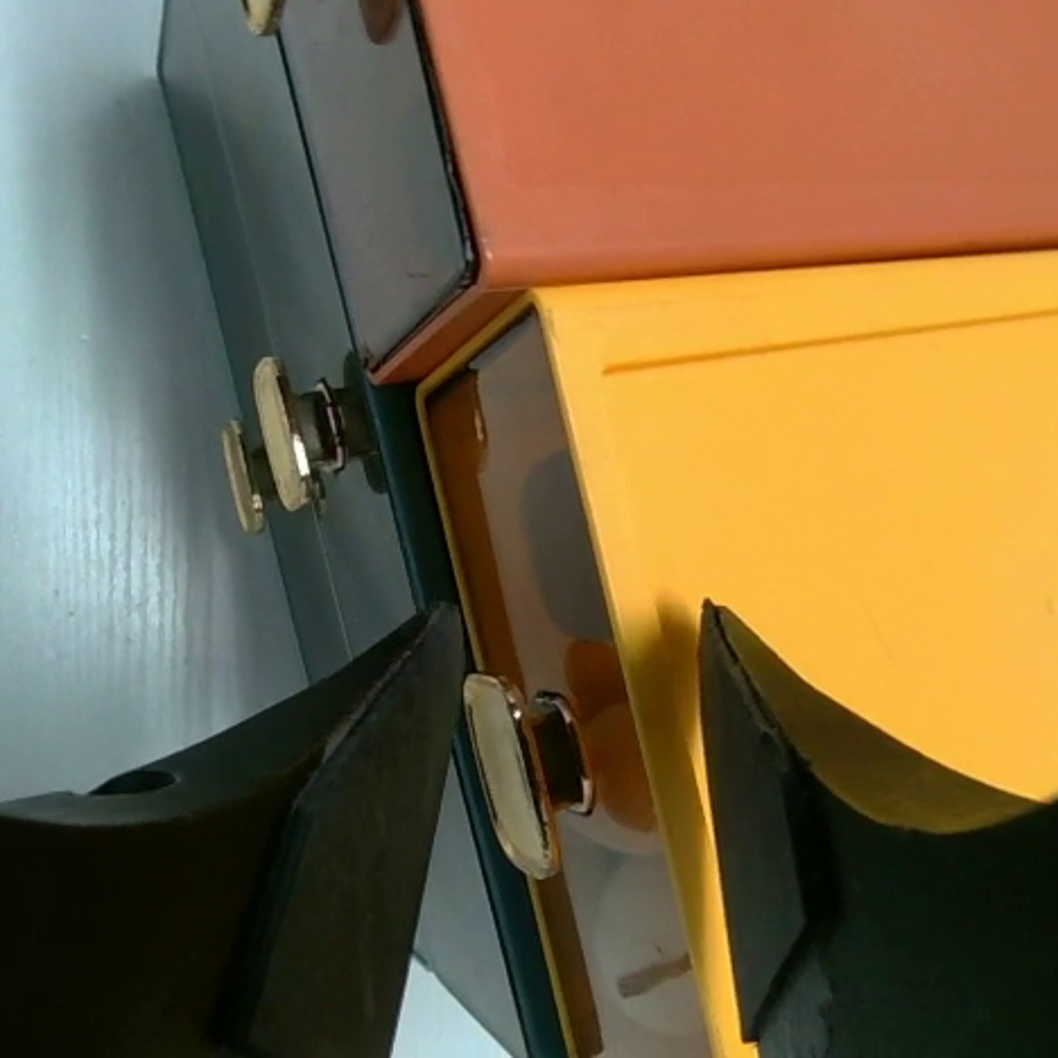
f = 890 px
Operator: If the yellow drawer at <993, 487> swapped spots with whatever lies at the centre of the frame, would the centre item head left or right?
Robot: Right
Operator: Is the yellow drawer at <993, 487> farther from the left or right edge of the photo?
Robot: Left
